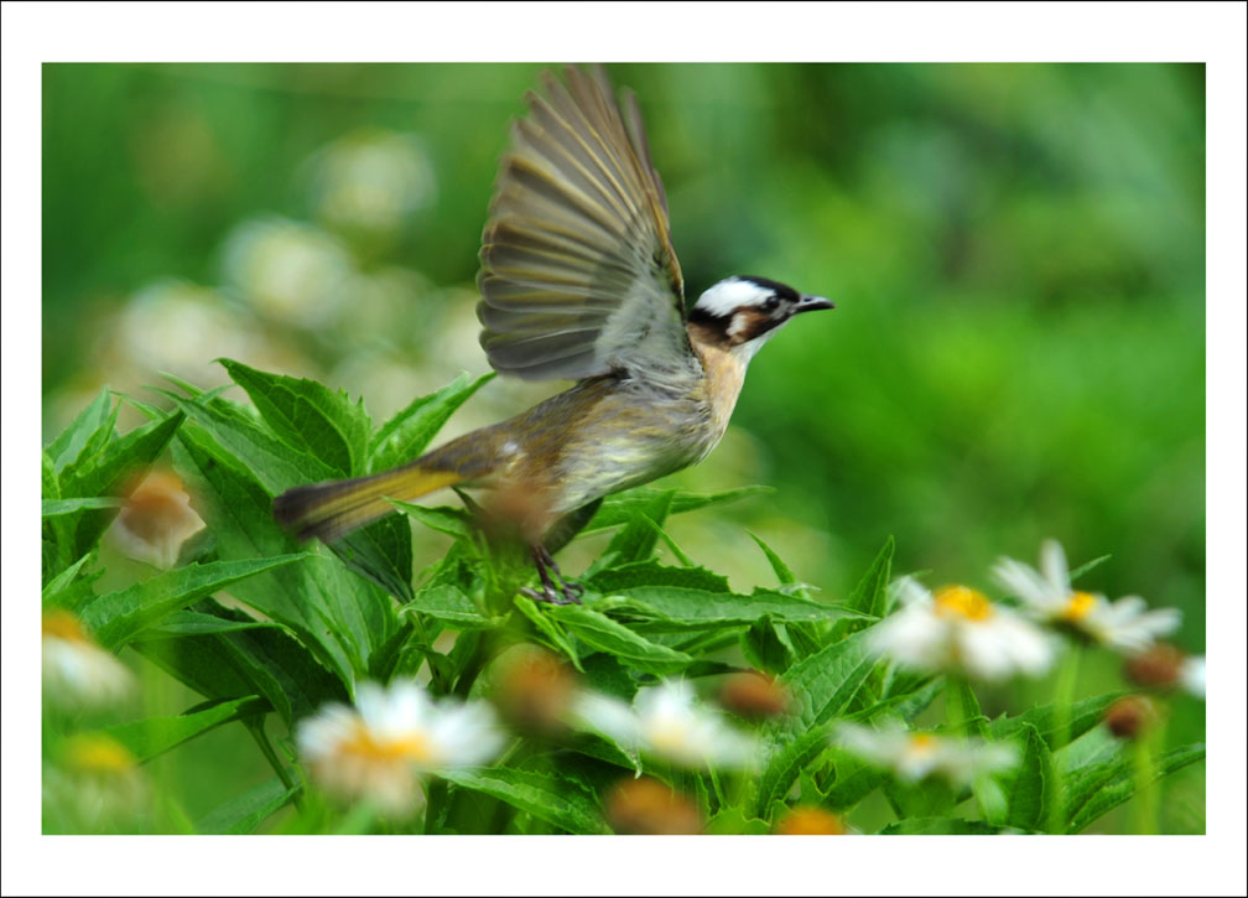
Prompt: Please report the distance between the lens and the bird. Report lengths in millimeters.
Response: 778 millimetres

Prompt: What's the end-to-end length of the green leaf at pixel (700, 597) (millimeters)?
Response: 78 millimetres

Prompt: For this image, determine the depth of the serrated leaf at pixel (166, 597). Report lengths in millimeters.
Response: 669 millimetres

